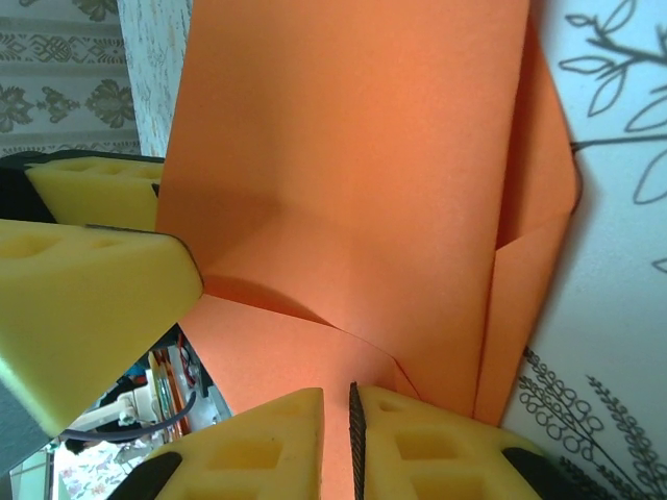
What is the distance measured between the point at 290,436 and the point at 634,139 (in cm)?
6.4

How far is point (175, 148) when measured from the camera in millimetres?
110

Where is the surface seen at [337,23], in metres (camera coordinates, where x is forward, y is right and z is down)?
(0.071, 0.000, -0.040)

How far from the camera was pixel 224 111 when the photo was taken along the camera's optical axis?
0.097 metres

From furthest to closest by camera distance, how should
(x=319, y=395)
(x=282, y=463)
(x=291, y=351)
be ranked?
(x=291, y=351) > (x=319, y=395) > (x=282, y=463)

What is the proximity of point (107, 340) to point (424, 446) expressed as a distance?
0.203 ft

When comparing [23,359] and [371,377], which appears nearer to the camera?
[23,359]

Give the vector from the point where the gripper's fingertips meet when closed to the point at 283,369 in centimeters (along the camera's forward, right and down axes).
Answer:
(1.6, -1.5, -0.3)

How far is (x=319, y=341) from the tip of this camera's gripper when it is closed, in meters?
0.015

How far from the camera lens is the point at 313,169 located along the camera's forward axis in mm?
84

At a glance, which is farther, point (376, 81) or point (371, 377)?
point (371, 377)

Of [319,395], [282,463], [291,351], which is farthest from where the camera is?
[291,351]

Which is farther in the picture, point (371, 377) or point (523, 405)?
point (371, 377)

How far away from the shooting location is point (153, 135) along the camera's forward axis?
0.403 metres

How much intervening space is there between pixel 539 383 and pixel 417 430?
0.072 ft

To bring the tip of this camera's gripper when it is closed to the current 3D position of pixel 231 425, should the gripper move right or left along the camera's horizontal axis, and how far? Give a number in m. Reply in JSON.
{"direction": "left", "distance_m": 0.020}

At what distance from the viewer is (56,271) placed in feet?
0.229

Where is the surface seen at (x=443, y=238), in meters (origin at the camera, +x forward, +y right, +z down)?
(0.066, 0.017, -0.002)

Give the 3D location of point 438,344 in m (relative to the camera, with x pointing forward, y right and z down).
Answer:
(0.073, 0.018, 0.017)

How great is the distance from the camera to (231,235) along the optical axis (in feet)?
0.349

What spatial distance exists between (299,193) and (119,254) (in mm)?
38

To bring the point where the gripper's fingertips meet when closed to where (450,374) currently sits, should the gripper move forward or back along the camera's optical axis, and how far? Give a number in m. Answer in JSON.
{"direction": "back", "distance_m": 0.021}

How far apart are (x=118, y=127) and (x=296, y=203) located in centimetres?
62.7

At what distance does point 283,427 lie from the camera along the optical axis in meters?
0.070

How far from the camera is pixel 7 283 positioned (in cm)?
6.6

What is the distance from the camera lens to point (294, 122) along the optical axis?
3.31 inches

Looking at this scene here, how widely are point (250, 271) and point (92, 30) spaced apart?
24.11 inches
